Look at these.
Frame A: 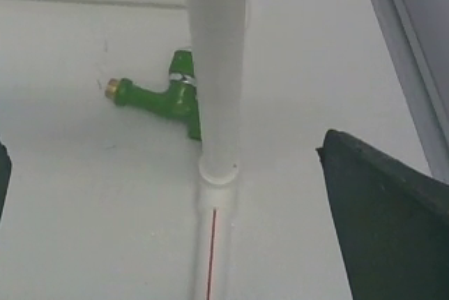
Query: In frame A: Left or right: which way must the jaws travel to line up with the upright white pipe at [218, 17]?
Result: right
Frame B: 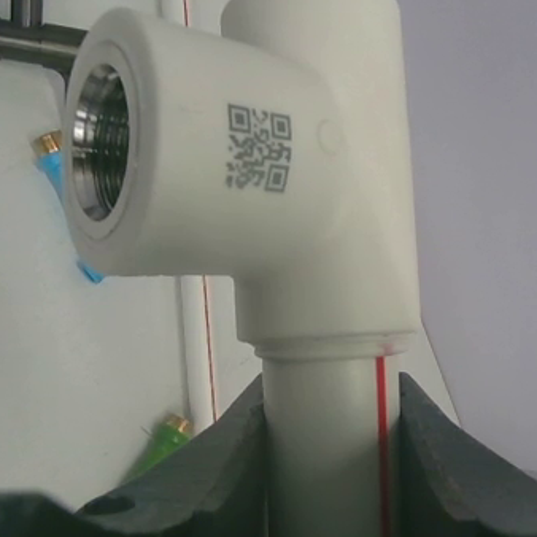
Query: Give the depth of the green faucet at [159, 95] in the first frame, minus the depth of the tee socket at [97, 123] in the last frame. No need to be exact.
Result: 0.42 metres
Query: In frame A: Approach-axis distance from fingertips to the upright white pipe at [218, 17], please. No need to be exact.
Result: 0.08 metres
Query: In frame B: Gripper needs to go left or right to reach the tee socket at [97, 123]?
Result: left
